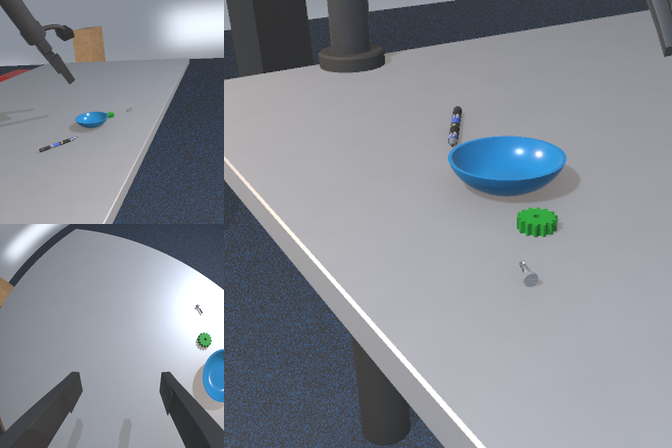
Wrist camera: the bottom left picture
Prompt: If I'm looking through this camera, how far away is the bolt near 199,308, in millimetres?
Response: 224 millimetres

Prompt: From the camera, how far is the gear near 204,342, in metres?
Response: 0.198 metres

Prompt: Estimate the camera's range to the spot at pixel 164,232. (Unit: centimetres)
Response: 132.3 centimetres

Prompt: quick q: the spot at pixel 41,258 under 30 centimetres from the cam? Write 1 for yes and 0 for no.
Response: 0

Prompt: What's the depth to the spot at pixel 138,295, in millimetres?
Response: 290 millimetres

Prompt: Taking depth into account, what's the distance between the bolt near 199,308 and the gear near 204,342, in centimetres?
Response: 7.6 centimetres

